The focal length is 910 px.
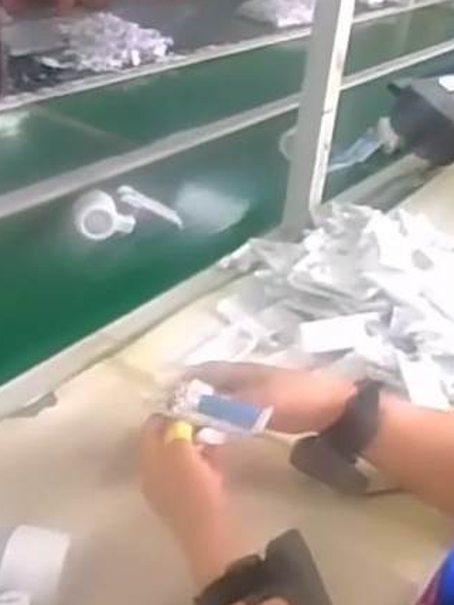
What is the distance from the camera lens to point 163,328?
39.98 inches

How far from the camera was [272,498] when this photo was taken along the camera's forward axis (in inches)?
32.18

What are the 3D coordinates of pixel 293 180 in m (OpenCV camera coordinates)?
(0.093, -0.172, 1.272)

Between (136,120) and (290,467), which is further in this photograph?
(136,120)

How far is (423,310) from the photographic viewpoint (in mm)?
1031

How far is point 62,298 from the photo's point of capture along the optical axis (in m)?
1.38

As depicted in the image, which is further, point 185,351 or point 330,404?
point 185,351

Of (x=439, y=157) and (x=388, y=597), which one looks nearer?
(x=439, y=157)

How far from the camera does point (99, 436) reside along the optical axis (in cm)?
87.5

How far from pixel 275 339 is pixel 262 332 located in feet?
0.05

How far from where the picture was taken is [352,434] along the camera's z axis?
2.700ft

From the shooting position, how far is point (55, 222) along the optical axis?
1359 mm

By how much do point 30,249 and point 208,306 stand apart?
415mm

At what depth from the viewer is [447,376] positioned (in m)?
0.95

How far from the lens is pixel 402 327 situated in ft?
3.35

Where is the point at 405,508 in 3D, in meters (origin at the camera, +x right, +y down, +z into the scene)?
(0.156, 0.179, 0.816)

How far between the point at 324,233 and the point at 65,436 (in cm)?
47.5

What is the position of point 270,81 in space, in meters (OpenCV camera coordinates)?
(0.106, -0.537, 2.176)

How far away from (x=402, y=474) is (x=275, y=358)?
23.6 centimetres

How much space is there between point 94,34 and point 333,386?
1.39 m

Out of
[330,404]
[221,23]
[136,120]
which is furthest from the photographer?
[221,23]

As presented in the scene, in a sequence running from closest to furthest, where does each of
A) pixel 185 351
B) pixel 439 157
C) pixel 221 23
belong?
pixel 439 157
pixel 185 351
pixel 221 23

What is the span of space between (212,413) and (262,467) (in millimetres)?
118
